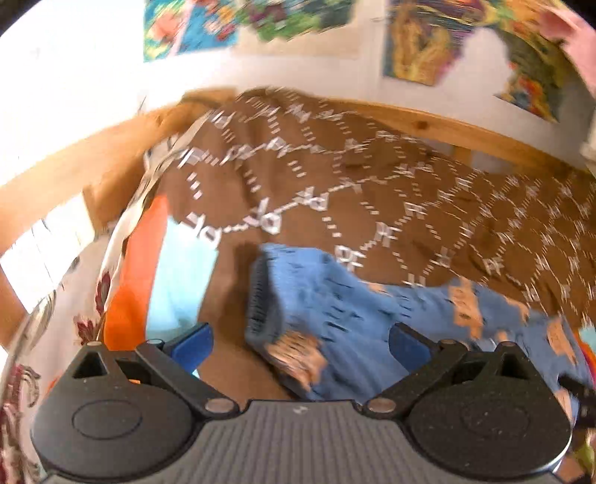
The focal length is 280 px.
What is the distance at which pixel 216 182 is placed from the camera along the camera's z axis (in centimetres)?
24.0

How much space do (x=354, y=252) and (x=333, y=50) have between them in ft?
1.527

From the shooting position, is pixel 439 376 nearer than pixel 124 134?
Yes

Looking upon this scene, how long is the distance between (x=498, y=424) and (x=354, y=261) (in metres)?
0.251

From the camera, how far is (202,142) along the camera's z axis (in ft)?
0.841

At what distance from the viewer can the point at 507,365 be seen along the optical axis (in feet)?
0.226

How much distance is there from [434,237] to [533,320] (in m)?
0.194

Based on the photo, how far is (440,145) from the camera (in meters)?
0.501

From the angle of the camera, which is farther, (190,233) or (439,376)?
(190,233)

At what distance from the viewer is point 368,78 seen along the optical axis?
1.619 ft

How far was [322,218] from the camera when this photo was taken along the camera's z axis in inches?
11.26

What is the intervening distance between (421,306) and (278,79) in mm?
537

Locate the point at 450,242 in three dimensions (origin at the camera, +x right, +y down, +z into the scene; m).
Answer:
(0.211, -0.022, 0.352)

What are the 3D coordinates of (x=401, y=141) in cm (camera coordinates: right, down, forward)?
(17.7, -20.6, 43.5)

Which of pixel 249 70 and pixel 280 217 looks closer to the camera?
pixel 280 217

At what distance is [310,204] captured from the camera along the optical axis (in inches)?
11.25

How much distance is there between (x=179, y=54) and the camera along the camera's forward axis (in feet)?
1.561

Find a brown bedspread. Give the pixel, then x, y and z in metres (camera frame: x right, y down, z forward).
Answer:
[373,209], at (0.089, -0.060, 0.331)
